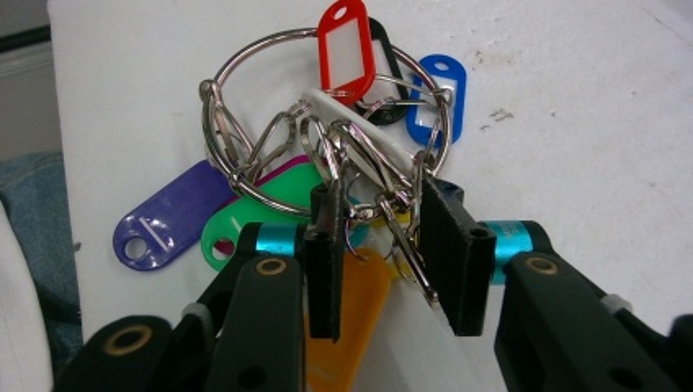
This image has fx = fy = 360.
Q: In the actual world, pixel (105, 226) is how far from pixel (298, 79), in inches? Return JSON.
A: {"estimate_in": 3.6}
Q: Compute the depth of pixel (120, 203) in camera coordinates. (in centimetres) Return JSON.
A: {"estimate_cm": 12.7}
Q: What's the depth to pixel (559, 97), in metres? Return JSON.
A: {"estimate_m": 0.146}
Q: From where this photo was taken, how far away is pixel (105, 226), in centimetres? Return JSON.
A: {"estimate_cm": 12.3}
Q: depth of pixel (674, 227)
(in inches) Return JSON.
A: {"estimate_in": 4.7}
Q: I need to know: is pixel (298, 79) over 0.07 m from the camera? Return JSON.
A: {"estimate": true}
